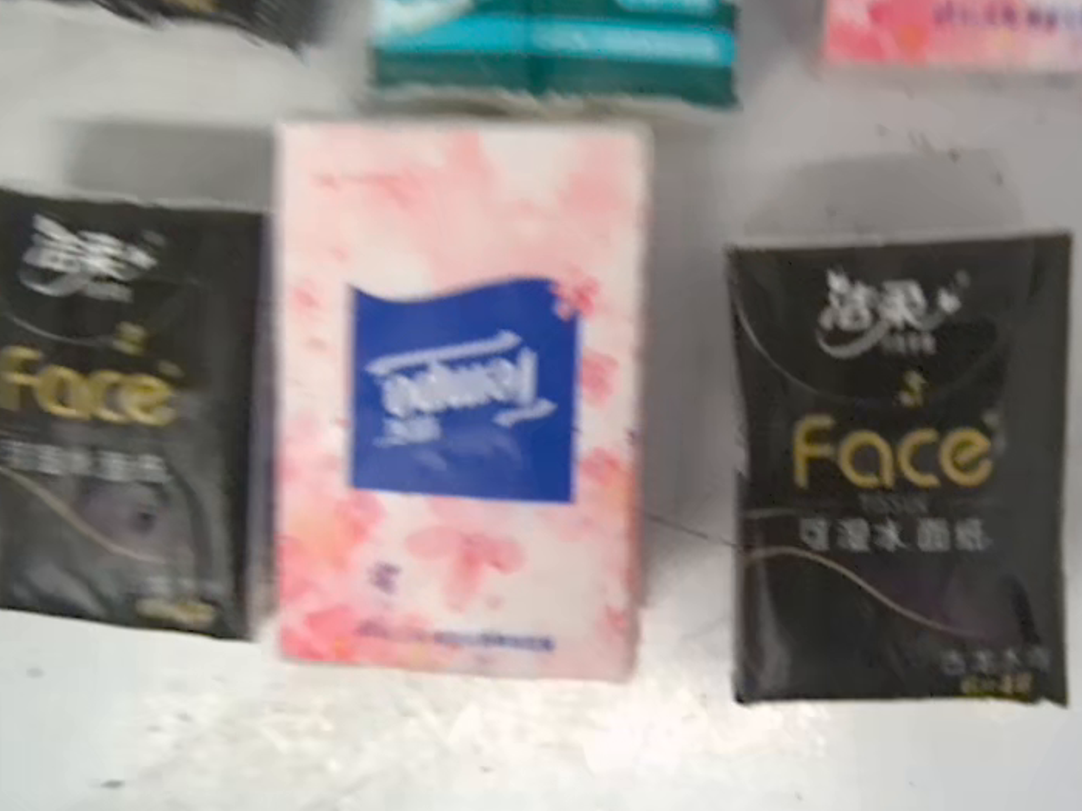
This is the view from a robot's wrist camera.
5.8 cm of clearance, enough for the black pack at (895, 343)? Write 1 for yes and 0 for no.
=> 1
